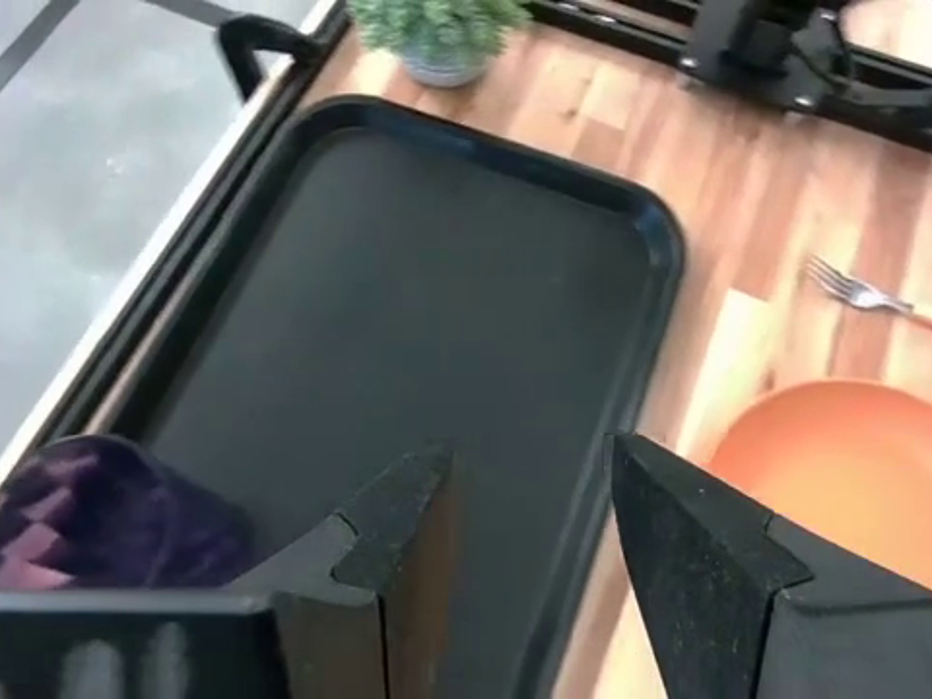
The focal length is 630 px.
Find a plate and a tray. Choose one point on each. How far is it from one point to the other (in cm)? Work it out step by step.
Plate: pixel (857, 459), depth: about 47.4 cm
Tray: pixel (430, 290), depth: about 51.5 cm
Offset in the image plane: about 35.3 cm
Depth offset = 51.5 - 47.4 = 4.1 cm
Straight-line distance = sqrt(offset in the image plane^2 + depth offset^2) = sqrt(35.3^2 + 4.1^2) = 35.5 cm
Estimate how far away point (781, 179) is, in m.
0.560
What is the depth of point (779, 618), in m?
0.058
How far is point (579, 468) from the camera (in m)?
0.465
